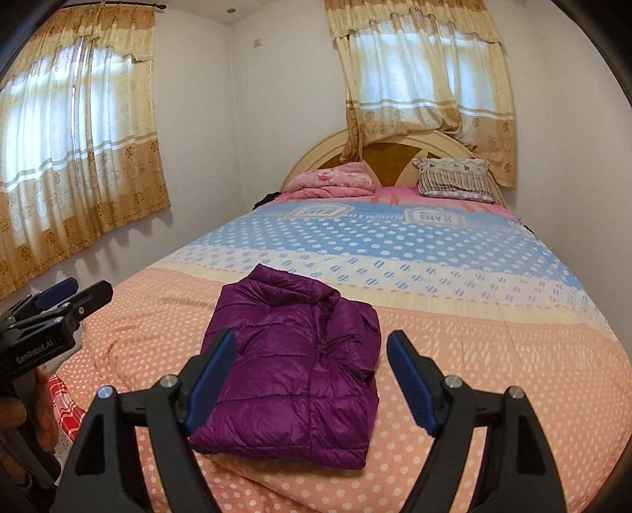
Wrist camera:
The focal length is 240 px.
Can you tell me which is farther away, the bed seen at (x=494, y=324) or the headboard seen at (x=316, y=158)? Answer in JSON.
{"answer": "headboard"}

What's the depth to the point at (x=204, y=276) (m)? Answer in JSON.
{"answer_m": 0.682}

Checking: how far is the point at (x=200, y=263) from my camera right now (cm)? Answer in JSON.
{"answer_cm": 77.4}

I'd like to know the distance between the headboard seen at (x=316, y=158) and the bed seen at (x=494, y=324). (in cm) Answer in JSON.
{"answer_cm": 191.5}

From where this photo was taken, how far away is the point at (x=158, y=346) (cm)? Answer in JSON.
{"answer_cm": 41.0}

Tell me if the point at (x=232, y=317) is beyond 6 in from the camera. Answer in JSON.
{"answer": true}

